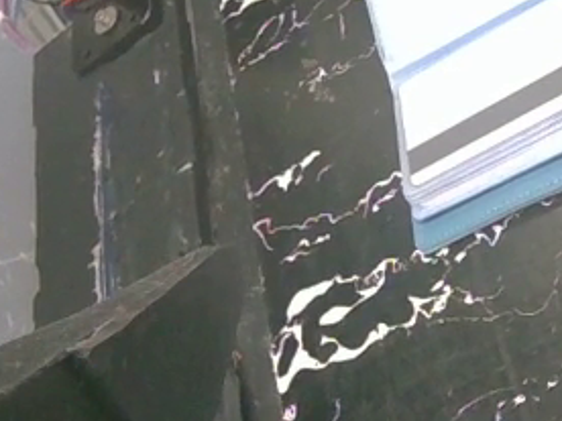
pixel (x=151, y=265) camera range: 47.6 centimetres
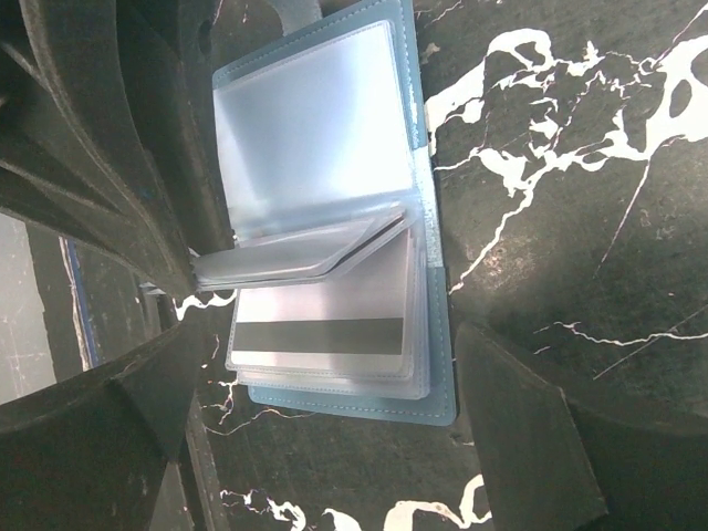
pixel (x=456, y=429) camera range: 17.6 centimetres
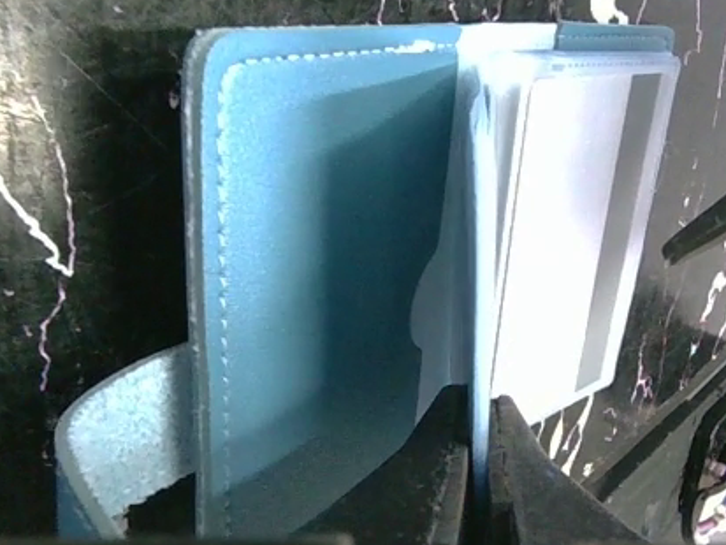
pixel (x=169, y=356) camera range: 11.6 centimetres
